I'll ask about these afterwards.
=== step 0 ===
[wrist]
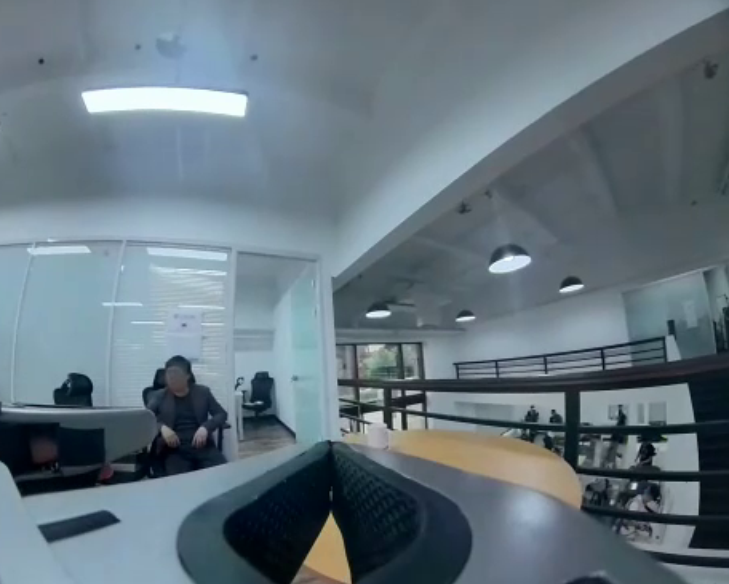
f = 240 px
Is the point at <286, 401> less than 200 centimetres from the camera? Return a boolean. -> False
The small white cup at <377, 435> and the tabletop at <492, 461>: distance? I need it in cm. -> 43
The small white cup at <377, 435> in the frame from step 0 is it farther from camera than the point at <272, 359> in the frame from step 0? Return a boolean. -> False
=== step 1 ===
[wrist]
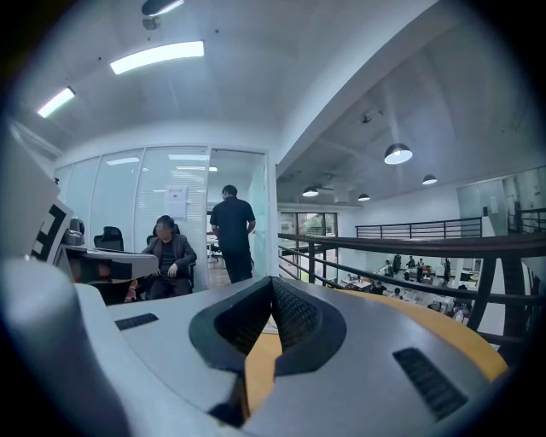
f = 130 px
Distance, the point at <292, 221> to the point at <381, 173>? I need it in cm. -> 428
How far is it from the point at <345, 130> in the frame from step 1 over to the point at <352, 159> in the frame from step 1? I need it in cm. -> 147
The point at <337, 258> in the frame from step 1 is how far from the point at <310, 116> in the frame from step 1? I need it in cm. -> 598
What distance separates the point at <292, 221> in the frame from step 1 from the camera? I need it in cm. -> 542
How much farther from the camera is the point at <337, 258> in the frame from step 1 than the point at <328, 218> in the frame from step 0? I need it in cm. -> 275
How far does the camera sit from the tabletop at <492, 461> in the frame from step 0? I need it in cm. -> 66
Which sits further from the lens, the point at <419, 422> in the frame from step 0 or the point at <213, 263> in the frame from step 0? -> point at <419, 422> in the frame from step 0
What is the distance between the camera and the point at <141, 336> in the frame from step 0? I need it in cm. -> 152
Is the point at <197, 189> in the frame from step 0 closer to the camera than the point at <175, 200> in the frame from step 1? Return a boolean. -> False
